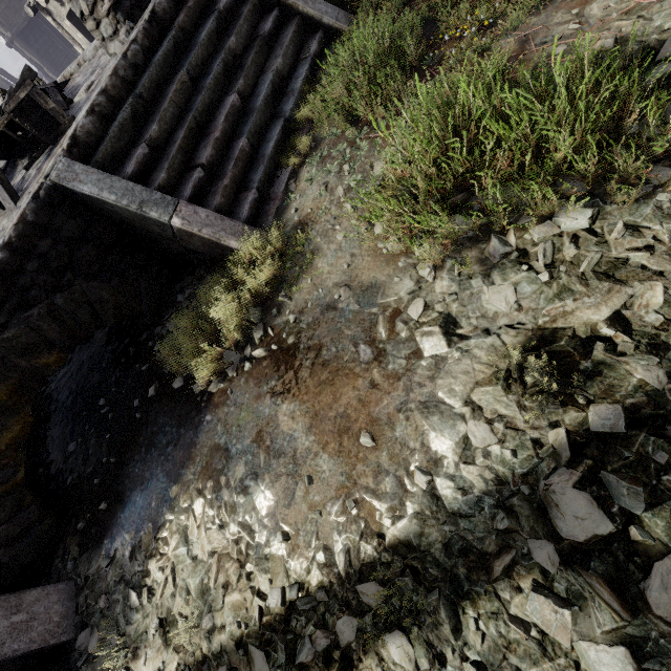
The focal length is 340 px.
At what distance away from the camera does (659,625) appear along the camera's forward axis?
138cm

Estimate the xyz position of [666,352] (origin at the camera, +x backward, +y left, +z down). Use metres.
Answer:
(-1.70, -1.67, 0.09)

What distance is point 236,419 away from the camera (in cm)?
301

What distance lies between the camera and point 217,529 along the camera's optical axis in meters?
2.66

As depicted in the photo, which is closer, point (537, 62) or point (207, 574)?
point (207, 574)

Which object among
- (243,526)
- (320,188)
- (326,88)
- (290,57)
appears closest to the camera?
(243,526)

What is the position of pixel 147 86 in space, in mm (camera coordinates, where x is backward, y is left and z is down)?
(-3900, 2188, -2895)

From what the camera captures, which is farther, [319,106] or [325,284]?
[319,106]

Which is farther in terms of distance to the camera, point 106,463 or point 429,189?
point 106,463

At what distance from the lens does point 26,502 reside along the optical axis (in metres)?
3.37

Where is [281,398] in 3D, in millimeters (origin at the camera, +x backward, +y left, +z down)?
(-2840, 457, 537)

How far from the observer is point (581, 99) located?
6.63 feet

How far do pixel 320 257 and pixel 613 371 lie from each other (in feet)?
7.88

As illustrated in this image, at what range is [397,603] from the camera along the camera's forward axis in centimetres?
182

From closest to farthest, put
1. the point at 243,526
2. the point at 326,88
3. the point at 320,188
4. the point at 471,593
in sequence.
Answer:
1. the point at 471,593
2. the point at 243,526
3. the point at 320,188
4. the point at 326,88

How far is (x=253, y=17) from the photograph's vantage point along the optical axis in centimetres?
453

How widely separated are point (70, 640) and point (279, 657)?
233 cm

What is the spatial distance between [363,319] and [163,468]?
2429mm

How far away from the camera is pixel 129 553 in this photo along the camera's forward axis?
3051 millimetres

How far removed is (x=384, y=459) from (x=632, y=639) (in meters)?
1.30

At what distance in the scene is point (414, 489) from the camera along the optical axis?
6.72ft

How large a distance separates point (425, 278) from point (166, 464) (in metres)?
2.96

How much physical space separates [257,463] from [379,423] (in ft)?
3.60
